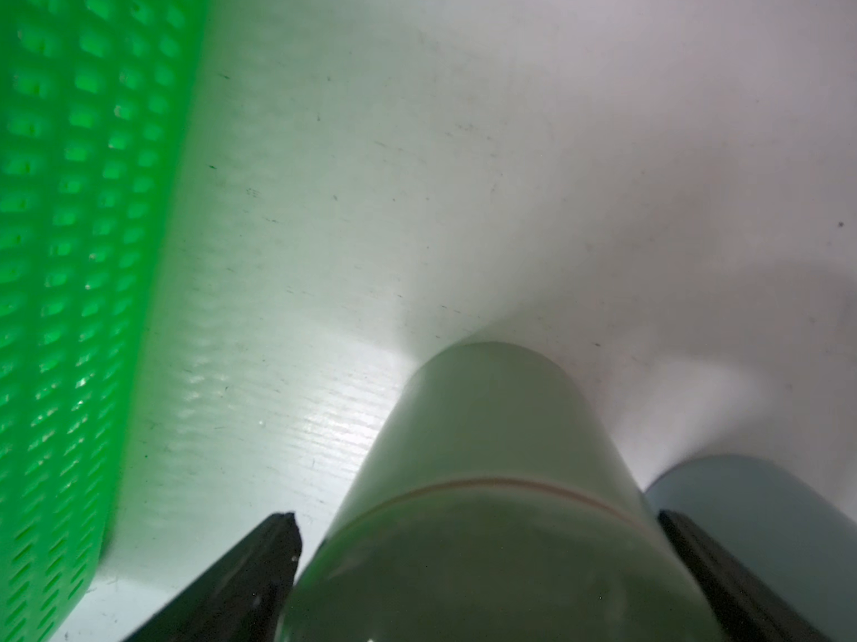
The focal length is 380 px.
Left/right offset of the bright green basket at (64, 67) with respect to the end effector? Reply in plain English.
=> Maybe 0.089 m left.
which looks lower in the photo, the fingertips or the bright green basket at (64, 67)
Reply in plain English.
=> In the photo, the fingertips appear lower than the bright green basket at (64, 67).
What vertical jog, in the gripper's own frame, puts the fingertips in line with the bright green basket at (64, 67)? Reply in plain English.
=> Move 0.097 m up.
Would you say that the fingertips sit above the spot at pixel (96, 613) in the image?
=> Yes.
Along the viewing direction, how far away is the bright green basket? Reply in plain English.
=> Looks like 0.080 m.
